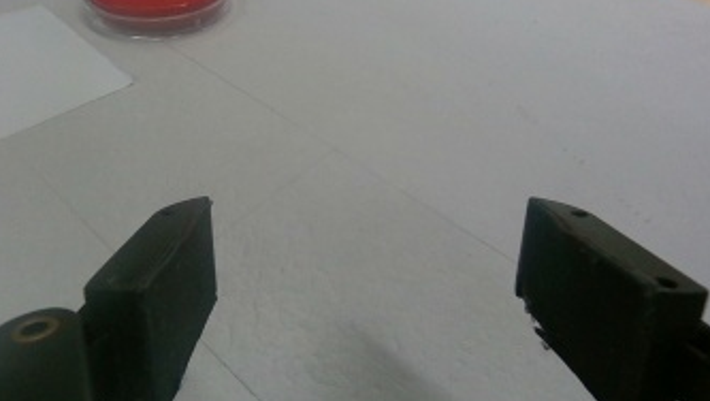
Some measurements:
Of the point at (617, 65) and the point at (506, 242), the one sitting further away is the point at (617, 65).
The difference in camera distance, the point at (94, 43) minus the point at (267, 278), is 79 mm.
The point at (154, 161) lies at roughly 179 mm from the camera.
The segment joining the point at (154, 161) and the point at (506, 242) has a length of 138 mm.
Weighing the point at (15, 143) against the point at (124, 22) for camera distance, the nearer is the point at (15, 143).
